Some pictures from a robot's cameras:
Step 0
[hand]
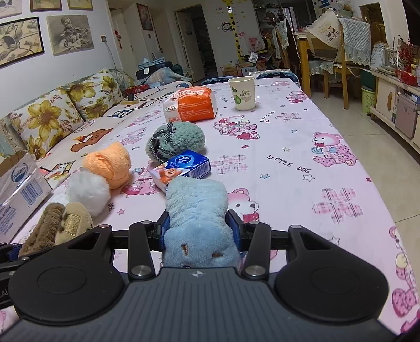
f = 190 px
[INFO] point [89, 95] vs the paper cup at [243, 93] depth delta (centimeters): 74
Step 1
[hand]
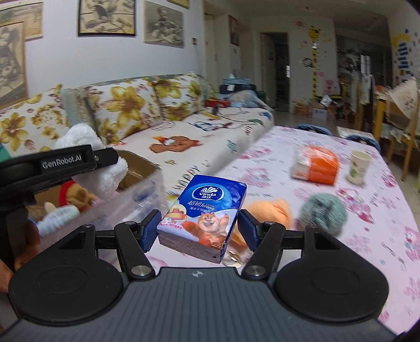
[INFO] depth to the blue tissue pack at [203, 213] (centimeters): 11
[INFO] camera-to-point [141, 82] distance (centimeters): 108
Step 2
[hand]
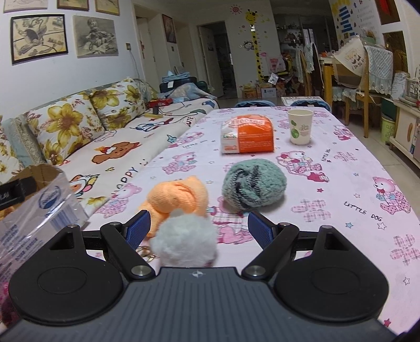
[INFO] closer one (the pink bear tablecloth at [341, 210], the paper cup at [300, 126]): pink bear tablecloth
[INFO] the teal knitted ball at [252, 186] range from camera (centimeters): 20
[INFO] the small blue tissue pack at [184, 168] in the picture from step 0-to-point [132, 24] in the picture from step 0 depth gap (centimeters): 196
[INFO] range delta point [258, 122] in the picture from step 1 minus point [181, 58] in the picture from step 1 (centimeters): -38
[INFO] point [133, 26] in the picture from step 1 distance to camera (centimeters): 112
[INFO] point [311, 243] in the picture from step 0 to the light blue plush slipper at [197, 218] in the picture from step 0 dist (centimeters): 6
